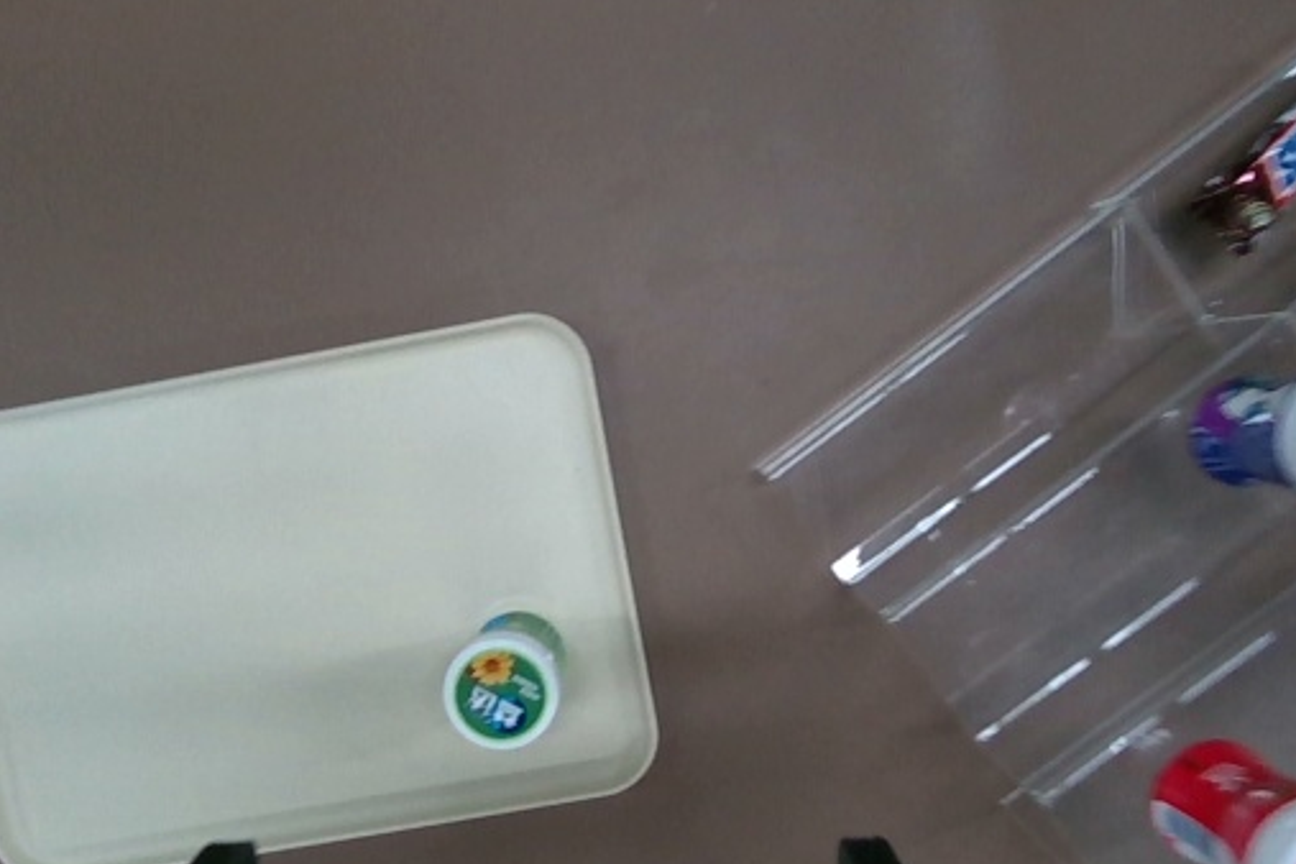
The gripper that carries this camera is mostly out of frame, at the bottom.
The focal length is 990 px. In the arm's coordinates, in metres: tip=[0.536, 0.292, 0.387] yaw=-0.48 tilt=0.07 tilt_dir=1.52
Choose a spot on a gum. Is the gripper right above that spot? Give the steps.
Gum: at (507, 686)
Going straight down, the gripper lands at: (626, 559)
Error right in the picture ≈ -0.053 m
Error up in the picture ≈ -0.046 m
Picture right, in the arm's axes = (cos(yaw), sin(yaw)) = (cos(-0.48), sin(-0.48)) = (0.887, -0.462)
Picture up, in the arm's axes = (-sin(yaw), cos(yaw)) = (0.462, 0.887)
Move = error right · picture right + error up · picture up = -0.053 · (0.887, -0.462) + (-0.046) · (0.462, 0.887) = (-0.068, -0.016) m
New position = tip + move = (0.536, 0.292) + (-0.068, -0.016) = (0.468, 0.276) m
Length of the move = √((-0.068)² + (-0.016)²) = 0.070 m
Lined up (within 0.02 m)? 0.070 ≥ 0.02, so no
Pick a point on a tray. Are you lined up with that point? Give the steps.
Tray: at (228, 609)
Going straight down, the gripper lands at: (626, 559)
Error right in the picture ≈ -0.224 m
Error up in the picture ≈ -0.024 m
Picture right, in the arm's axes = (cos(yaw), sin(yaw)) = (cos(-0.48), sin(-0.48)) = (0.887, -0.462)
Picture up, in the arm's axes = (-sin(yaw), cos(yaw)) = (0.462, 0.887)
Move = error right · picture right + error up · picture up = -0.224 · (0.887, -0.462) + (-0.024) · (0.462, 0.887) = (-0.210, 0.082) m
New position = tip + move = (0.536, 0.292) + (-0.210, 0.082) = (0.326, 0.374) m
Length of the move = √((-0.210)² + 0.082²) = 0.225 m
Lined up (within 0.02 m)? 0.225 ≥ 0.02, so no
